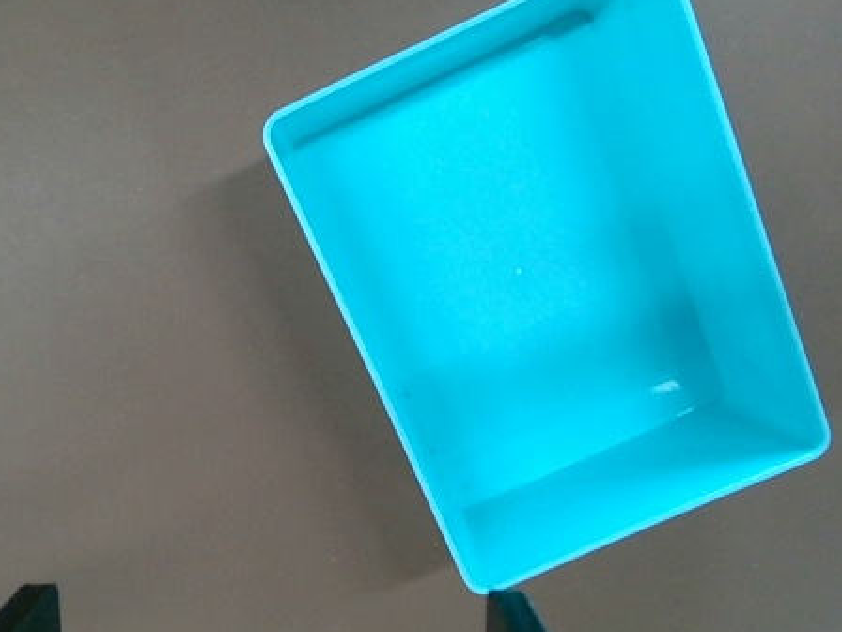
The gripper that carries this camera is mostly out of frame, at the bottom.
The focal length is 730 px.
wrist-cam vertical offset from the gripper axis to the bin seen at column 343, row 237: Up: 91 millimetres
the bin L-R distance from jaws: Right: 25 millimetres
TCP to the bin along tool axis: 358 millimetres
